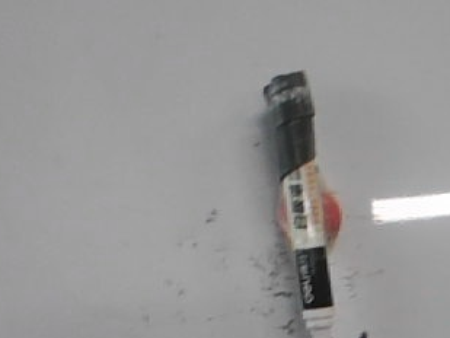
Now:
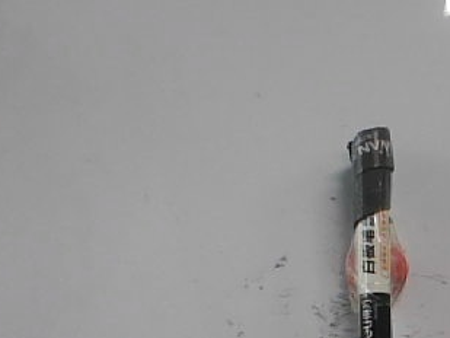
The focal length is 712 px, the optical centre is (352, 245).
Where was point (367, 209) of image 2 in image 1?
[293, 161]
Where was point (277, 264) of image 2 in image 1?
[208, 218]
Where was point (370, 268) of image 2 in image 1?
[302, 224]
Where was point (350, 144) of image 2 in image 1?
[266, 89]
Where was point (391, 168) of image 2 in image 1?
[311, 114]
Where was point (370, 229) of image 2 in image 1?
[297, 183]
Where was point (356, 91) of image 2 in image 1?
[268, 22]
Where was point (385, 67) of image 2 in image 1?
out of view
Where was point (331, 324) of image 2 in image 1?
[270, 273]
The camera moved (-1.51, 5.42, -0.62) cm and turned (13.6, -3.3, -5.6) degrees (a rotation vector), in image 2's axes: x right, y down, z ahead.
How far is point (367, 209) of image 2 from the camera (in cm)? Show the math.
In image 1: (293, 161)
Lens distortion: small
With the camera's turn undone = (293, 161) rotated by (-13.6, 3.3, 5.6) degrees = (334, 327)
Parallax in y = 327 - 209 = 118 px
Pixels from centre = 327 - 245 = 82 px
Depth = (focal length * move down - pixels from centre * move ahead) / parallax = (712 * 5.42 - 82 * (-0.62)) / 118 = (3859.04 - (-50.84)) / 118 = 3909.88 / 118 = 33.1 cm
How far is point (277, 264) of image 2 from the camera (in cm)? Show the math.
In image 1: (208, 218)
Lens distortion: small
With the camera's turn undone = (208, 218) rotated by (-13.6, 3.3, 5.6) degrees = (243, 376)
Parallax in y = 376 - 264 = 112 px
Pixels from centre = 376 - 245 = 131 px
Depth = (focal length * move down - pixels from centre * move ahead) / parallax = (712 * 5.42 - 131 * (-0.62)) / 112 = (3859.04 - (-81.22)) / 112 = 3940.26 / 112 = 35.2 cm
